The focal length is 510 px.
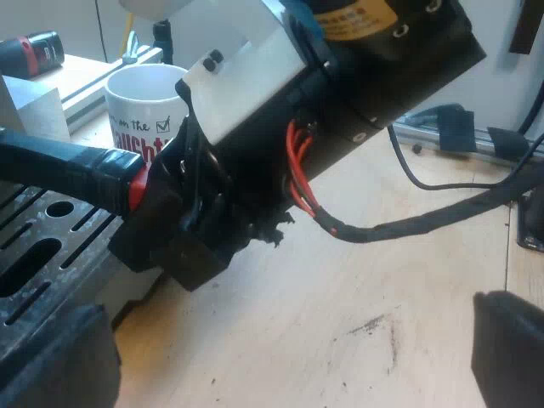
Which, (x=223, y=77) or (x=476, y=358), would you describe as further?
(x=223, y=77)

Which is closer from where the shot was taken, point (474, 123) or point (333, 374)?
point (333, 374)

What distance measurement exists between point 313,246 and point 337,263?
2.7 centimetres

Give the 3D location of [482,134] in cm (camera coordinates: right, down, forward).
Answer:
(23.4, -9.5, 59.8)

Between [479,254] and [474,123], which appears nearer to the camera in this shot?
[479,254]

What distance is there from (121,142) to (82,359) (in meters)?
0.391

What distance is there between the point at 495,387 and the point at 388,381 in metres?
0.245

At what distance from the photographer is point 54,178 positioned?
25.3cm

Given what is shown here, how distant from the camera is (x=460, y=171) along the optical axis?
21.63 inches

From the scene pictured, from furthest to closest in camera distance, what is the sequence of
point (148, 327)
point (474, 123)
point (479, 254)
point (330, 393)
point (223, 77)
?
1. point (474, 123)
2. point (479, 254)
3. point (148, 327)
4. point (330, 393)
5. point (223, 77)

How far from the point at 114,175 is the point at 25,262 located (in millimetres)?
138

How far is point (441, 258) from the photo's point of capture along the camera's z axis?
17.24 inches

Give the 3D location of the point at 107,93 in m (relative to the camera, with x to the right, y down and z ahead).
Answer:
(-0.148, -0.106, 0.448)

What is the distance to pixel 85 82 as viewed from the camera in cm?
63.6

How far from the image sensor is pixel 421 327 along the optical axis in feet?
1.241

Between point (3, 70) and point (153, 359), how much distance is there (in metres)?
0.468

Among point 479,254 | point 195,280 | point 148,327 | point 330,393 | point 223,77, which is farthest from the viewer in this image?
point 479,254

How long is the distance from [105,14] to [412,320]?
1.287m

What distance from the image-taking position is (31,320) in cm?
29.4

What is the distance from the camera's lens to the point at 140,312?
374 mm

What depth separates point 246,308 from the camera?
0.382 m

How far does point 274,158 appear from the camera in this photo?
0.225 meters

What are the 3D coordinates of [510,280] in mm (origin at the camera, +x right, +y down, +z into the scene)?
(188, 51, 422)
